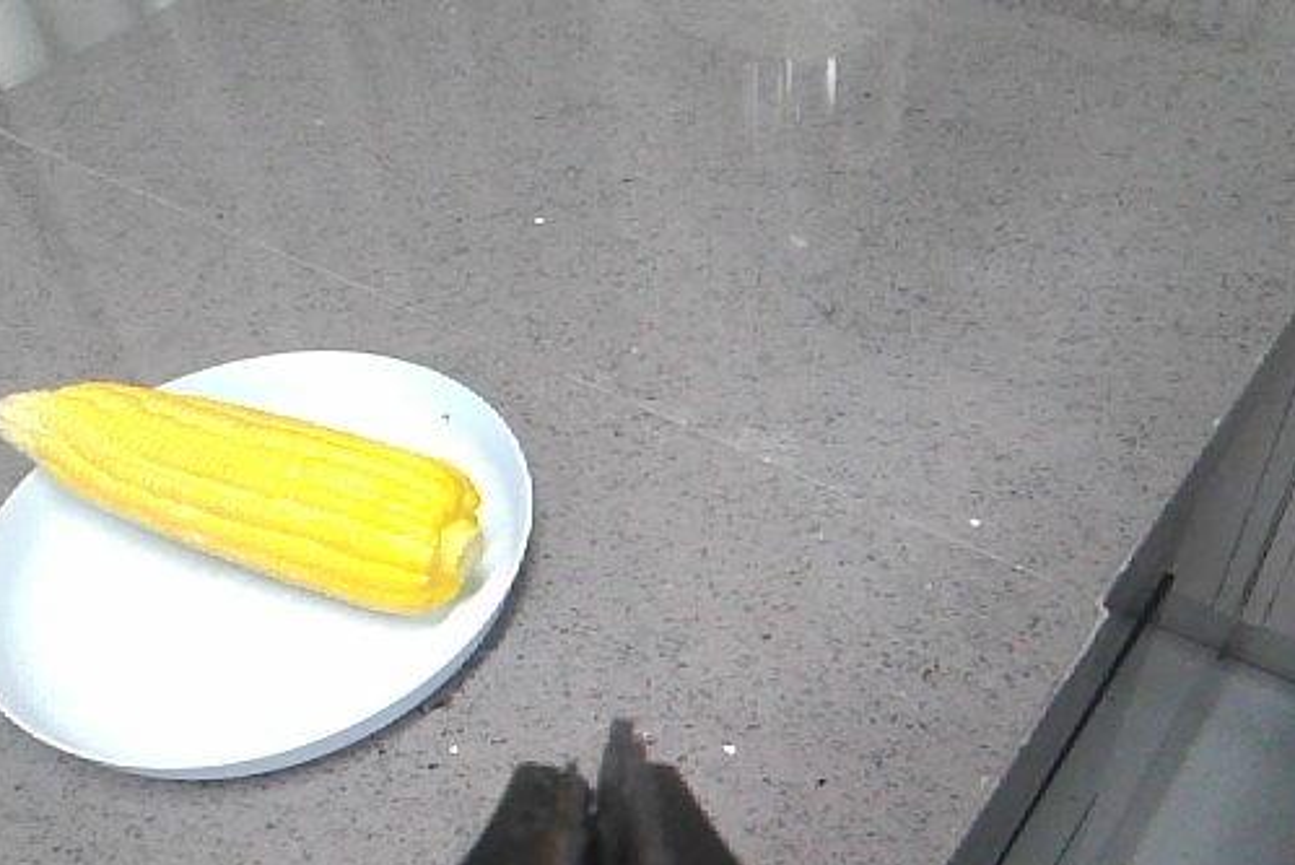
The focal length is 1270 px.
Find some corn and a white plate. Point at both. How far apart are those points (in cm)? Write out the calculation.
Corn: pixel (364, 520), depth ≈ 37.9 cm
White plate: pixel (144, 655), depth ≈ 40.7 cm
Difference across the image ≈ 8.6 cm
Depth difference = 40.7 - 37.9 = 2.8 cm
Distance = sqrt(difference across the image^2 + depth difference^2) = sqrt(8.6^2 + 2.8^2) = 9.0 cm
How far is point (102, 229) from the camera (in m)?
0.59
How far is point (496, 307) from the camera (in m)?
0.52
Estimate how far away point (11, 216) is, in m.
0.61
